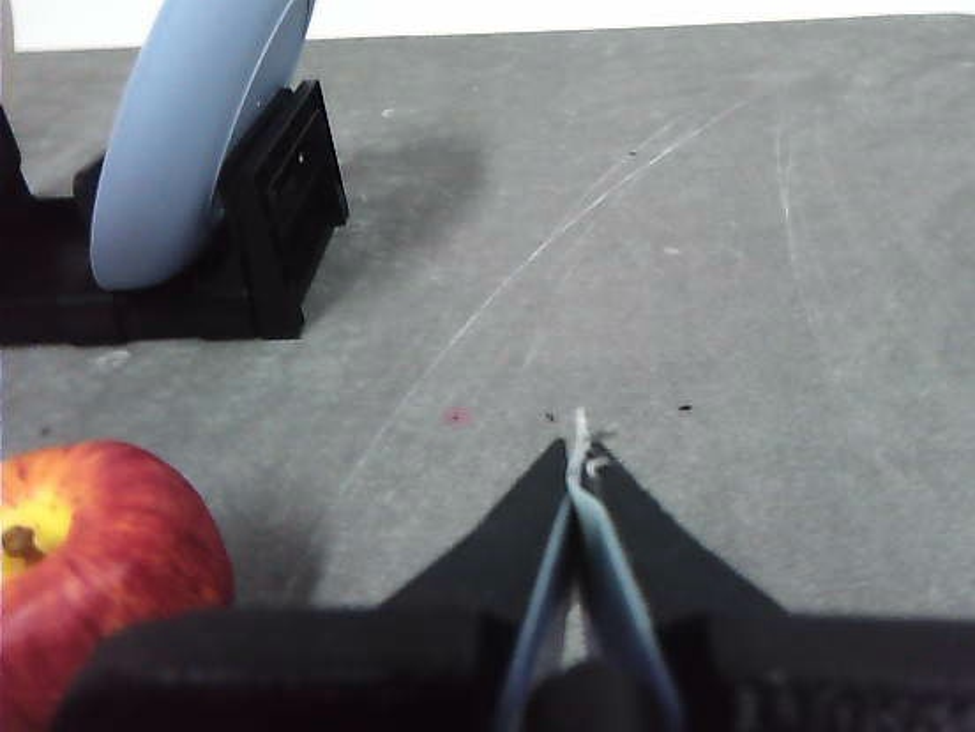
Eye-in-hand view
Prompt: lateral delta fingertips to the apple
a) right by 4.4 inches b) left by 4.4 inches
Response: b)

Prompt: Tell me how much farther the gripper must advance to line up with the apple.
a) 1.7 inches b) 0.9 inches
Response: a)

